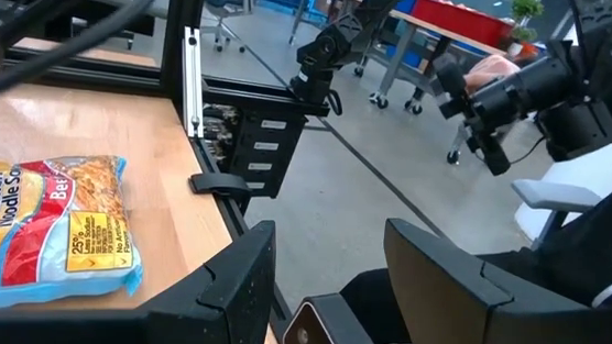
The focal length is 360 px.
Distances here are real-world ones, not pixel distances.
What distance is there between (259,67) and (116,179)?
3.520 metres

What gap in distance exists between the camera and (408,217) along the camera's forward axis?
2.132 meters

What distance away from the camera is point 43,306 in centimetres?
18.6

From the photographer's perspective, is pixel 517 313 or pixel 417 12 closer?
pixel 517 313

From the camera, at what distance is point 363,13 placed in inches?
23.14

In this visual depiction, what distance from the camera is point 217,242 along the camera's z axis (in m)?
0.297

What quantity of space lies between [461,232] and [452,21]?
1.924m

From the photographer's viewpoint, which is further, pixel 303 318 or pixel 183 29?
pixel 183 29

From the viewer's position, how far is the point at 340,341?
189 millimetres

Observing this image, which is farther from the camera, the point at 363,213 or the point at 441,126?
the point at 441,126

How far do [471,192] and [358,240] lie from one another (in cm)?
140.3

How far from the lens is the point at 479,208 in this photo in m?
2.560

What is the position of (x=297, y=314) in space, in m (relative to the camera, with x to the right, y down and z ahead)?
(-0.005, 0.086, 0.214)

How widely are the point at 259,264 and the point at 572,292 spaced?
21.99 inches

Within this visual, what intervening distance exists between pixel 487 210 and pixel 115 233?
2753 millimetres

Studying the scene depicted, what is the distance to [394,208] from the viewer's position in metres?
2.170

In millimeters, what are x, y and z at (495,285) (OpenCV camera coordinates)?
(35, 21, 66)

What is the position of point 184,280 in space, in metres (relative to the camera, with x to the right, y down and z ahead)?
(-0.023, 0.021, 0.068)

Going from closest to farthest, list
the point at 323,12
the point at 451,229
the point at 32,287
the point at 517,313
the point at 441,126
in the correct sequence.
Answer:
the point at 517,313 < the point at 32,287 < the point at 451,229 < the point at 441,126 < the point at 323,12

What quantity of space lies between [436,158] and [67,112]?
10.150ft

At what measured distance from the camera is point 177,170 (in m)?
0.364

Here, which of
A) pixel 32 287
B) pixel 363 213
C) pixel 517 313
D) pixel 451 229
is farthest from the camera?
pixel 451 229

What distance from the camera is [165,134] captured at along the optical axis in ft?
1.376
